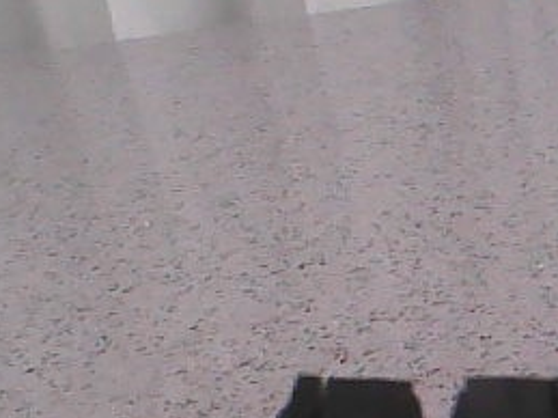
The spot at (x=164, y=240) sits 16 in from the camera.
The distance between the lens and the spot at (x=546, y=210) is 14 in.
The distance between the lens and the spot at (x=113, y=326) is 14 in.
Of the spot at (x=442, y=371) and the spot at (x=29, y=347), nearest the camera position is the spot at (x=442, y=371).
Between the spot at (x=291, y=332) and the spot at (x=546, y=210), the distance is 4 in.
